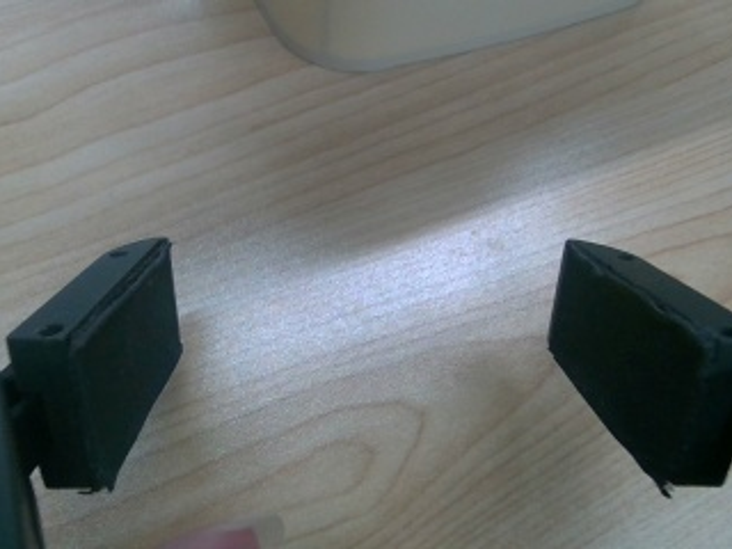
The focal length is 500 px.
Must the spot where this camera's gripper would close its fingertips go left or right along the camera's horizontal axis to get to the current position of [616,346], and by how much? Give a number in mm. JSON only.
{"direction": "right", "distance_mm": 39}

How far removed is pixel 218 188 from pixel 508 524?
0.331 ft

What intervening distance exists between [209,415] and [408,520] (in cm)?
4.6

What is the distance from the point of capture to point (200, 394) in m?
0.104

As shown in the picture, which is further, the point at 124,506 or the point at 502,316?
the point at 502,316

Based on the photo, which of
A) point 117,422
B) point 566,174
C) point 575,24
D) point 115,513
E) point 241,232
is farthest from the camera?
point 575,24

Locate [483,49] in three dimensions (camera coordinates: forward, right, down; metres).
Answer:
(0.157, 0.036, -0.070)

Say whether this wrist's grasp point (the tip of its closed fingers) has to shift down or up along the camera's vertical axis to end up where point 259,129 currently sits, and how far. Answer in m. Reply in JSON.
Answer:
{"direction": "up", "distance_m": 0.047}

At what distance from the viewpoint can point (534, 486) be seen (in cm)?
10.6

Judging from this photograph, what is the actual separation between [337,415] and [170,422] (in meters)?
0.035

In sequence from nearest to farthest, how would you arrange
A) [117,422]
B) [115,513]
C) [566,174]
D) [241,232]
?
1. [117,422]
2. [115,513]
3. [241,232]
4. [566,174]

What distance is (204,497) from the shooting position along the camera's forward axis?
0.315 feet

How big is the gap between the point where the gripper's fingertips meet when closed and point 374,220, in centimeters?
2.5

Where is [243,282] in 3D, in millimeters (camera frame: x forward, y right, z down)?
(115, -29, 2)

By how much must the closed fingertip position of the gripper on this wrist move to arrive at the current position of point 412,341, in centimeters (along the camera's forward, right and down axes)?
(0.1, 0.8, 0.8)

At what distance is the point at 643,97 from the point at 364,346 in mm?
120

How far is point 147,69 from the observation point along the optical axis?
0.449 feet

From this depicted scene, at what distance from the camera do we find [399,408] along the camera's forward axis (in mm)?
109

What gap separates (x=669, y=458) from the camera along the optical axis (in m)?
0.074

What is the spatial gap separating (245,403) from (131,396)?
32 millimetres

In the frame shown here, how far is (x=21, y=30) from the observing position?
0.137 meters

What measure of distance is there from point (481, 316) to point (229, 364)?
0.195 feet

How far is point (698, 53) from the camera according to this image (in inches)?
6.65

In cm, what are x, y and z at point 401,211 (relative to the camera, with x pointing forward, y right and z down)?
(12.9, 0.9, -1.6)

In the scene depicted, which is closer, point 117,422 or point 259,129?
point 117,422

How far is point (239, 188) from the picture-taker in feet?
0.411

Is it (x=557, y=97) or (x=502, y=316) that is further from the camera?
(x=557, y=97)
